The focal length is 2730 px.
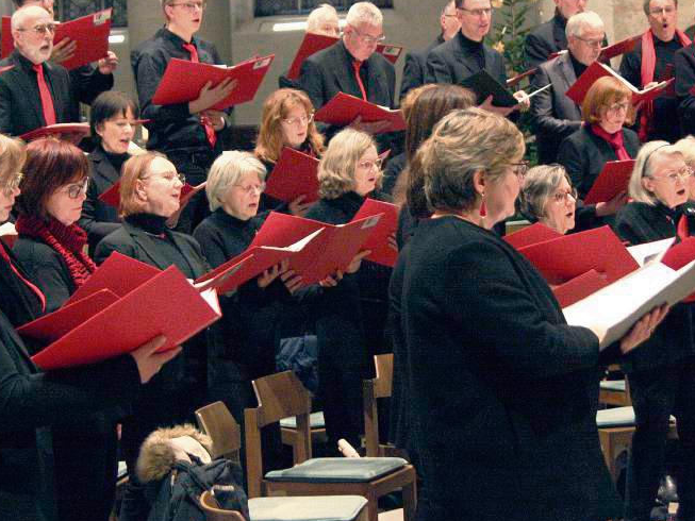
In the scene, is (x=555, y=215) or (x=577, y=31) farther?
(x=577, y=31)

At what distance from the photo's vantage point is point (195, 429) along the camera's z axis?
793 cm

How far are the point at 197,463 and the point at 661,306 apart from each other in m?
1.76

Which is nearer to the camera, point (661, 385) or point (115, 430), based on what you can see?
point (115, 430)

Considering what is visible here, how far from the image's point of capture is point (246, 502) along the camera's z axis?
7.36m

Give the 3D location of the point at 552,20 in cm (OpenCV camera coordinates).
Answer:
(121, -141, 1601)

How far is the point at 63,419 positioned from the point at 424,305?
3.64ft

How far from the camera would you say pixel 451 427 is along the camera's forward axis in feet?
18.9

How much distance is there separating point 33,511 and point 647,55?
426 inches

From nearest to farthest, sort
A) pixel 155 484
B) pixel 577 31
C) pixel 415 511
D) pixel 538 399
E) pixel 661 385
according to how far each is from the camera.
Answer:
pixel 538 399 < pixel 155 484 < pixel 415 511 < pixel 661 385 < pixel 577 31

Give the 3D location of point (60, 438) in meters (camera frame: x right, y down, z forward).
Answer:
(-0.73, 0.45, 6.93)

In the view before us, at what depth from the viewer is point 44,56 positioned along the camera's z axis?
40.5 feet

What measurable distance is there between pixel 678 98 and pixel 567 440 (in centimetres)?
930

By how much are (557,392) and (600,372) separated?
0.36 metres

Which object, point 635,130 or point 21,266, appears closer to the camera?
point 21,266

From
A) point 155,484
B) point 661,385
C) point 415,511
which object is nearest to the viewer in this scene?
point 155,484

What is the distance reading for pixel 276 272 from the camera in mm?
10113

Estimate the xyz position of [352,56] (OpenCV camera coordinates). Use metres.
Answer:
(0.03, -1.05, 14.00)

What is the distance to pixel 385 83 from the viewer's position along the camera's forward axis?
1437cm

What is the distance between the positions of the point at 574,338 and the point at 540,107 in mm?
8701

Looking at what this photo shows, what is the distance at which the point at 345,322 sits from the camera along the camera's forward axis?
11422mm

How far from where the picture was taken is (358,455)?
10.3 metres

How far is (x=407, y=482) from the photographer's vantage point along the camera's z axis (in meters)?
9.59
